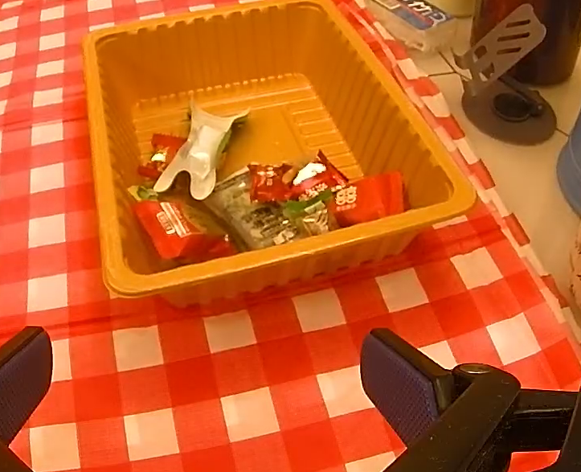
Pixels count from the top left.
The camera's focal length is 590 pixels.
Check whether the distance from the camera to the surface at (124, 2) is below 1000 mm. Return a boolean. true
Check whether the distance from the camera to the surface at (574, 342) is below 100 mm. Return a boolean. false
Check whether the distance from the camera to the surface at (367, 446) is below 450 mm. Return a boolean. true
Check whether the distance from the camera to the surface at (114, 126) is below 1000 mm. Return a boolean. true
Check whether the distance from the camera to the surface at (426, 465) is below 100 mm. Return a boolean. true
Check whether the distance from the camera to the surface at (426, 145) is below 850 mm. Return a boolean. true
